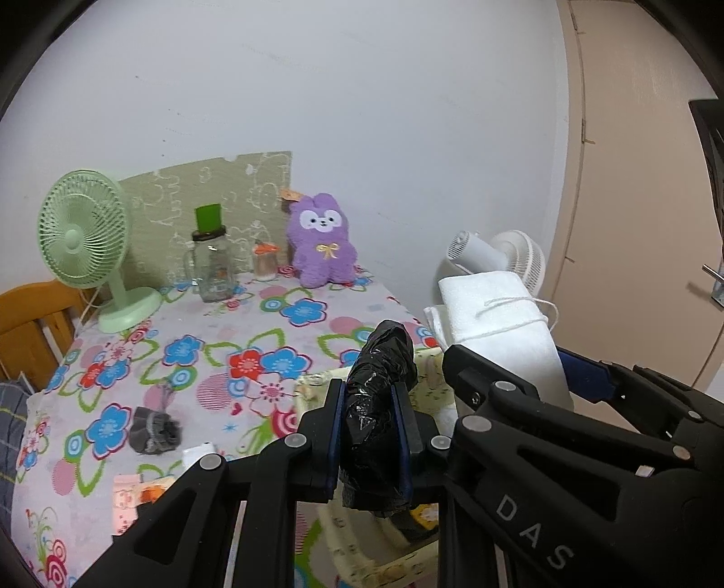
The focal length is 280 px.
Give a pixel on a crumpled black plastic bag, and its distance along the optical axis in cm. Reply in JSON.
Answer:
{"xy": [382, 407], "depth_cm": 9.6}

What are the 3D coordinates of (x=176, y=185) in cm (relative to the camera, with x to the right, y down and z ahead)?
(-42.1, -29.2, 46.7)

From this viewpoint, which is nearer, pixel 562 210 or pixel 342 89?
pixel 342 89

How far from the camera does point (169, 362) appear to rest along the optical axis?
341 millimetres

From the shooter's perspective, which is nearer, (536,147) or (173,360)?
(173,360)

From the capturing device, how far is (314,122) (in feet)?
1.704

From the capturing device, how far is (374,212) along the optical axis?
69.4 centimetres

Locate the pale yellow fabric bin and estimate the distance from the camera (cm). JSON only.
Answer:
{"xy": [317, 385], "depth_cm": 20.6}

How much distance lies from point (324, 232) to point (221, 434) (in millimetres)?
430

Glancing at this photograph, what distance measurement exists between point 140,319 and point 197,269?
162 millimetres

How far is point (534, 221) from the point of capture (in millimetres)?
927

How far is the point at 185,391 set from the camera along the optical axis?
299 mm

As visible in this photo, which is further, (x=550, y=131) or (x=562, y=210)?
(x=562, y=210)

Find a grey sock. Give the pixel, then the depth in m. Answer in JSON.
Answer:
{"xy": [154, 430], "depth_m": 0.204}

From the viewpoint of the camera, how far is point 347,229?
59.5 centimetres

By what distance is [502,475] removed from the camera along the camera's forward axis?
4.3 cm

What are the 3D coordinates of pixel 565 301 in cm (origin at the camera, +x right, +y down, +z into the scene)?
(84.8, -6.1, 95.6)

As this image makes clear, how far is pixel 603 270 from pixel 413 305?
768mm

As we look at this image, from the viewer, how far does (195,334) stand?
403 mm

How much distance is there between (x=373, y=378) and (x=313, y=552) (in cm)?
18.2
